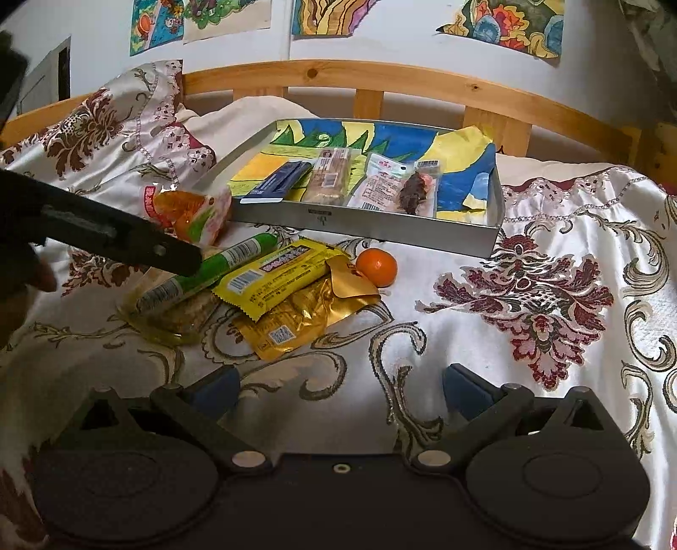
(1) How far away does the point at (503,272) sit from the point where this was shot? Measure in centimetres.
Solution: 25.0 cm
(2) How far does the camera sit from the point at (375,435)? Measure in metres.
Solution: 0.121 m
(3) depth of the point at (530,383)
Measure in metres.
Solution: 0.142 m
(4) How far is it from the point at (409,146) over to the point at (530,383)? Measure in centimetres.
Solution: 38.4 cm
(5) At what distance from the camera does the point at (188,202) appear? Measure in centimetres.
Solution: 28.9 cm
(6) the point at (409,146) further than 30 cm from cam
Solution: Yes
